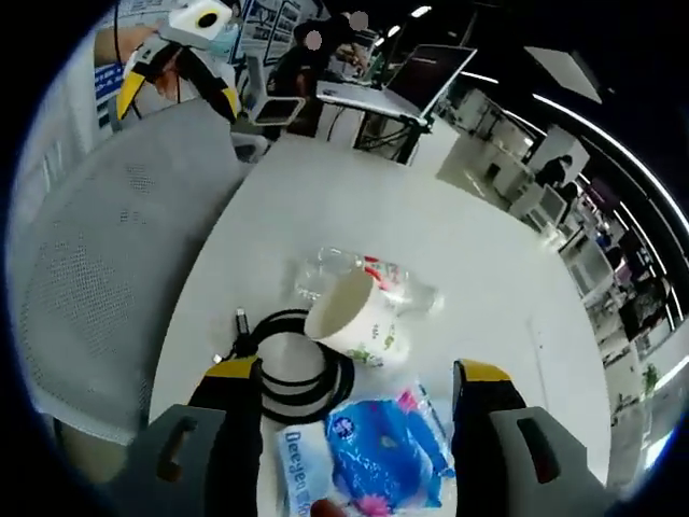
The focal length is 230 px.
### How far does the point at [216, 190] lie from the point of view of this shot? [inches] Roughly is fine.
About 12 inches.

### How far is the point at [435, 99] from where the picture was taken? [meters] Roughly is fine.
About 0.39 meters.

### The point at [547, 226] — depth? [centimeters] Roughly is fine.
About 67 centimeters.

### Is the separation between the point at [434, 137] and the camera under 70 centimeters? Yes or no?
No.

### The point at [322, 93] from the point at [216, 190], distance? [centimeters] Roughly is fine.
About 30 centimeters.

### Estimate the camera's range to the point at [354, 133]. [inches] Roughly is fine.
About 61 inches.

